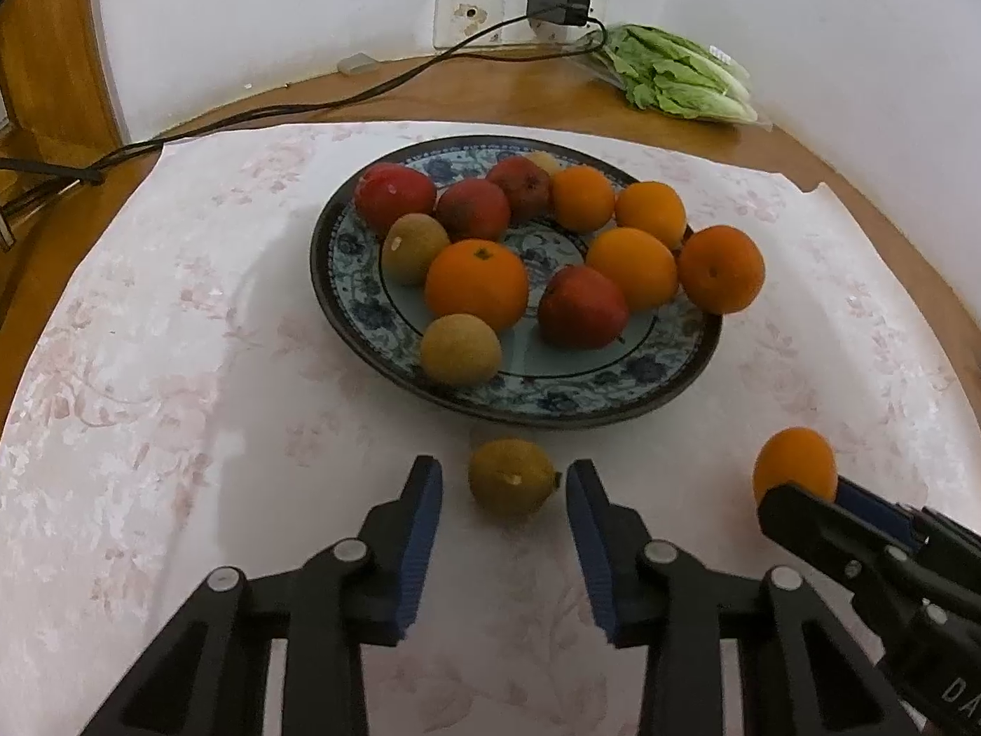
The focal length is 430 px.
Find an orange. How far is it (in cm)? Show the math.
Location: (473, 277)
Endpoints: (428, 270), (528, 294)
Span in pixels = √((528 − 428)² + (294 − 270)²) = 103 px
Physical span ≈ 3.4 cm
Distance = focal length × physical span / span in pixels = 430 × 3.4 / 103 = 14.2 cm
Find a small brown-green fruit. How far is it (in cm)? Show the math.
Location: (461, 350)
Endpoints: (420, 350), (501, 350)
Span in pixels = 501 − 420 = 81 px
Physical span ≈ 2.3 cm
Distance = focal length × physical span / span in pixels = 430 × 2.3 / 81 = 12.2 cm
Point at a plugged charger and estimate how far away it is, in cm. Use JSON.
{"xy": [546, 5], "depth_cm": 36.0}
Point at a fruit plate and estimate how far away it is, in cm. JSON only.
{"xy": [543, 384], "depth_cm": 14.5}
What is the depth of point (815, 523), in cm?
9.1
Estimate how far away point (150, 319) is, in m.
0.141
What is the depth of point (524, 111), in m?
0.305
